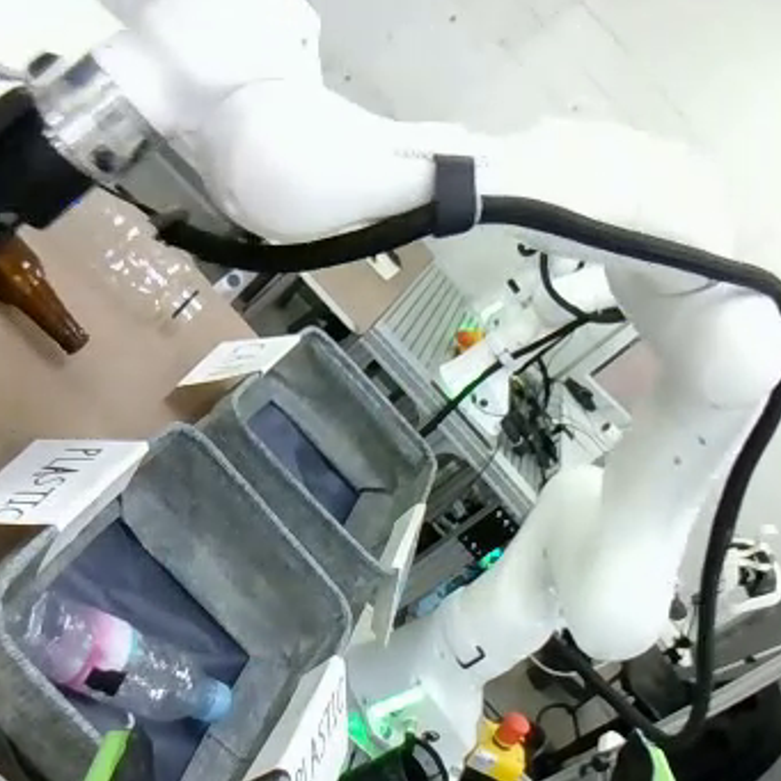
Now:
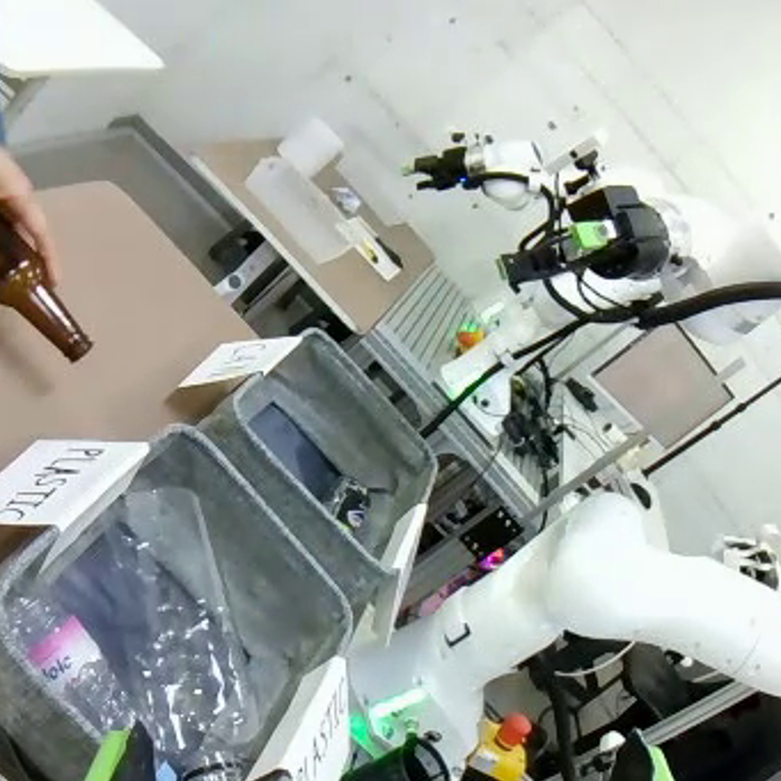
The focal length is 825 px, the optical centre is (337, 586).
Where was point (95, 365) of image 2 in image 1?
[93, 364]
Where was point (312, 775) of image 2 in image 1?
[310, 775]
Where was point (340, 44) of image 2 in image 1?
[339, 43]
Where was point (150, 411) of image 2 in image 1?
[148, 410]
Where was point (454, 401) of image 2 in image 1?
[453, 401]
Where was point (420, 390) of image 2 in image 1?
[419, 389]
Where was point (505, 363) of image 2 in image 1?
[503, 362]
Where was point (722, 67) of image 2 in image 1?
[722, 67]
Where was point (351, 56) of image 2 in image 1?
[351, 55]
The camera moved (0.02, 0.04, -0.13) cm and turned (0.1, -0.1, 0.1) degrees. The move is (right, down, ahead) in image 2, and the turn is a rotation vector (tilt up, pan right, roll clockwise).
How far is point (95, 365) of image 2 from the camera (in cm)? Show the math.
In image 1: (93, 364)
Lens distortion: too large to triangulate
Estimated depth ~ 80.3 cm
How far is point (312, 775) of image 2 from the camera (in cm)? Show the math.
In image 1: (310, 775)
Lens distortion: small
Corrected for the turn = (310, 775) rotated by (-0.1, 0.1, -0.1) degrees = (312, 777)
Disparity in y = 777 - 775 = 2 px, too small to triangulate
Estimated depth ~ 59.5 cm
